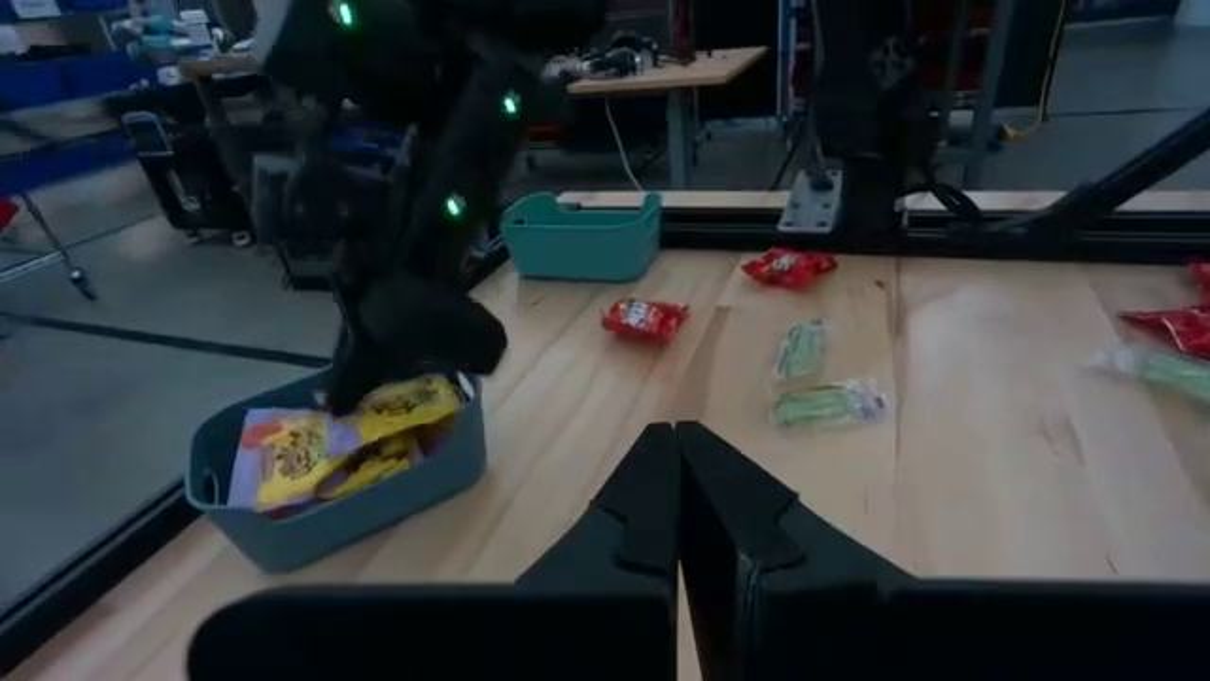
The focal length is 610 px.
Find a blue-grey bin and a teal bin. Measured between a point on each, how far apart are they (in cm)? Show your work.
Blue-grey bin: at (288, 541), depth ≈ 30.8 cm
Teal bin: at (570, 243), depth ≈ 57.7 cm
Offset in the image plane ≈ 23.3 cm
Depth offset = 57.7 - 30.8 = 26.9 cm
Total distance = sqrt(offset in the image plane^2 + depth offset^2) = sqrt(23.3^2 + 26.9^2) = 35.6 cm
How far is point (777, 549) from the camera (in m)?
0.063
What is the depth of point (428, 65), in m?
0.274
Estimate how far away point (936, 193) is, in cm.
55.4
